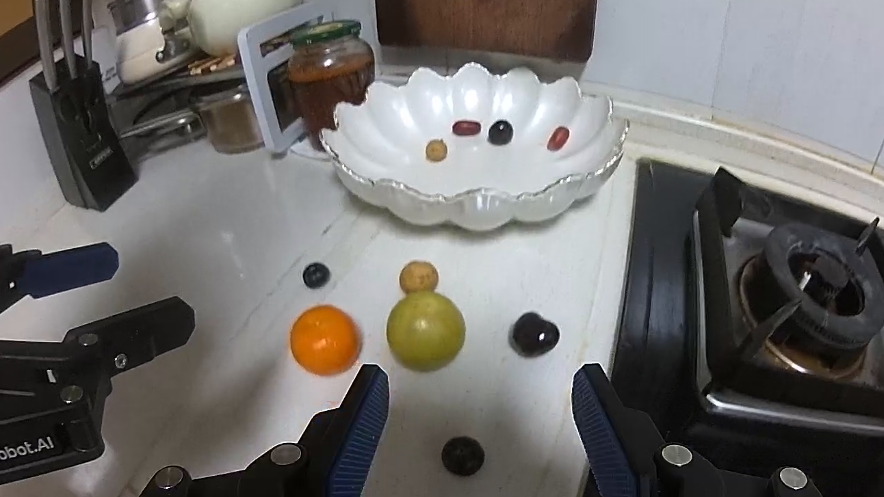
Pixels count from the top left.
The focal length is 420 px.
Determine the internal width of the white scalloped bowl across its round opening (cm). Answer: 27
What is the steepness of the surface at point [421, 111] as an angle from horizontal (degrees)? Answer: 53
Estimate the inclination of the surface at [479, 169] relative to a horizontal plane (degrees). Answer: 0
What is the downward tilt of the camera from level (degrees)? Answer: 41
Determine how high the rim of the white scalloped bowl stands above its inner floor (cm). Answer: 6
